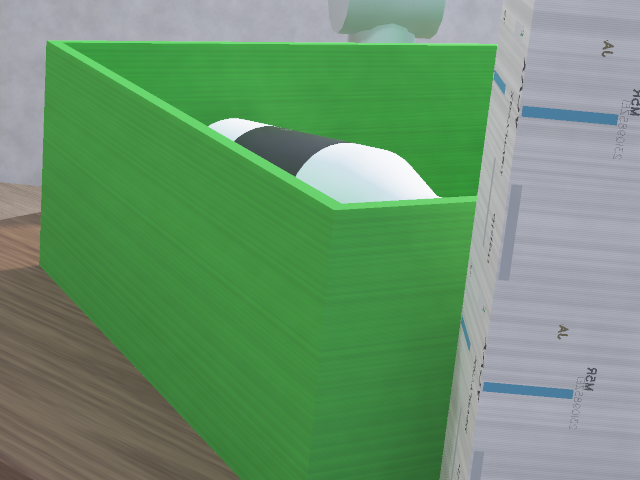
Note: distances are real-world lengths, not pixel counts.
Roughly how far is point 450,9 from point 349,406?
2882 millimetres

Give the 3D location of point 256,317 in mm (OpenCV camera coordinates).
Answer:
(-23, 28, 480)

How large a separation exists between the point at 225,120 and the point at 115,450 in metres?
0.240

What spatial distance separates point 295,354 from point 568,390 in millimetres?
106

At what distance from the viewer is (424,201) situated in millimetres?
445

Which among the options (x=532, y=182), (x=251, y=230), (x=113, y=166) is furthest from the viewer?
(x=113, y=166)

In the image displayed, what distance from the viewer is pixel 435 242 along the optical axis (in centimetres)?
44.9

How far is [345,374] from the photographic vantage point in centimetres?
44.7

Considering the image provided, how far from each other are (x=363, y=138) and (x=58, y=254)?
0.197 metres

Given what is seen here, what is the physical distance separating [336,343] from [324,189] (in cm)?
14.9

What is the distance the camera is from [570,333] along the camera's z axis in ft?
1.246

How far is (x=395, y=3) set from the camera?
33.10 inches

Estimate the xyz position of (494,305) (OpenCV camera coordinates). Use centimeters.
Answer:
(4.9, 1.9, 37.7)

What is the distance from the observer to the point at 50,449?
50.9cm

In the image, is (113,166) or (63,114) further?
(63,114)

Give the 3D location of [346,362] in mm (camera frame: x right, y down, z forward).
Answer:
(9, 41, 446)

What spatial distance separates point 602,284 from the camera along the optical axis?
37.5 cm

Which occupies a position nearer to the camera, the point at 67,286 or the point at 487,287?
the point at 487,287

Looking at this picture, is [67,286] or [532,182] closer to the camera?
[532,182]

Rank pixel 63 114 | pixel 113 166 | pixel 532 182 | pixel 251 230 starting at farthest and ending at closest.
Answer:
pixel 63 114 → pixel 113 166 → pixel 251 230 → pixel 532 182

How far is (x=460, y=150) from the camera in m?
0.811

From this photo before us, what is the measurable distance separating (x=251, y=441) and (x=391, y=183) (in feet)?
0.446

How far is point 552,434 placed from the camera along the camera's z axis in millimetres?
389
